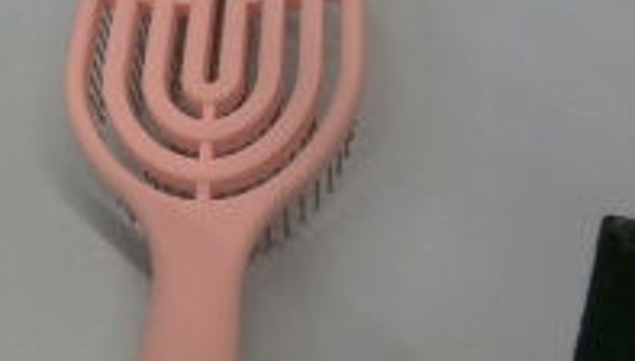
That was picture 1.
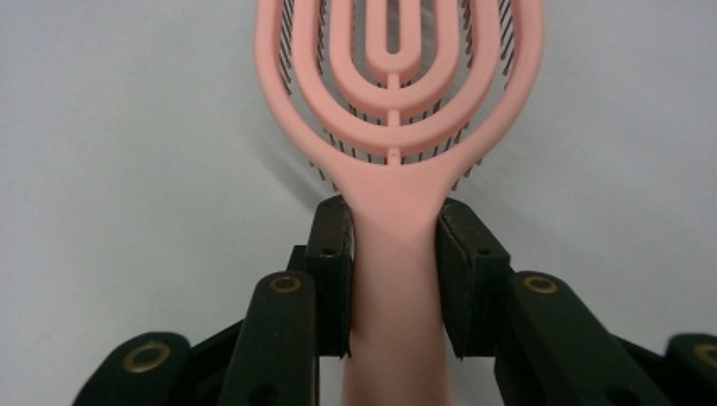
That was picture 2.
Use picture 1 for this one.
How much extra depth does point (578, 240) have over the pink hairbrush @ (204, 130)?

26 mm

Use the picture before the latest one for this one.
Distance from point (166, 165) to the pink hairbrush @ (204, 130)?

12 mm

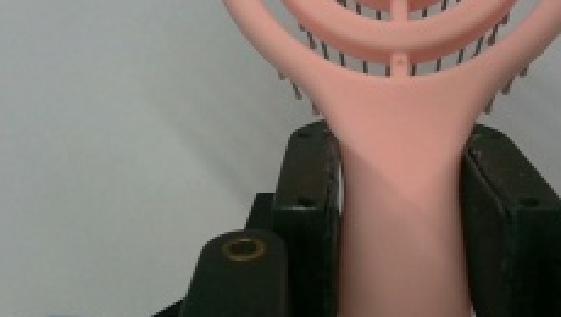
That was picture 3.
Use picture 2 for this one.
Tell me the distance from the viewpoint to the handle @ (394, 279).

79 mm

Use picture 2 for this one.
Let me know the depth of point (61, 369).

115 mm

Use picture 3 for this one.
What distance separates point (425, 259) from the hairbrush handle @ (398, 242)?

5 mm

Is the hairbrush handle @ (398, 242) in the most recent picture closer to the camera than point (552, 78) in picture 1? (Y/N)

Y

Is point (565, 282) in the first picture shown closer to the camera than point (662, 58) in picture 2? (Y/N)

N

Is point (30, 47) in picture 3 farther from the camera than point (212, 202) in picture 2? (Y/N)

Y

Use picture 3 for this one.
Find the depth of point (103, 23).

219 mm

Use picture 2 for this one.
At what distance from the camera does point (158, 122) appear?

138 mm

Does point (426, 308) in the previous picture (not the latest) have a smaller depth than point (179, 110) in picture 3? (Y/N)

Y

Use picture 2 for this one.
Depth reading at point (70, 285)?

123 mm

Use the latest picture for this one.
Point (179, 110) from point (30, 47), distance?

72 mm

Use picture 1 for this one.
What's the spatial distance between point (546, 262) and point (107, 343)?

108 mm

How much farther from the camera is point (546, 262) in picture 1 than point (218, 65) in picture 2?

40 mm

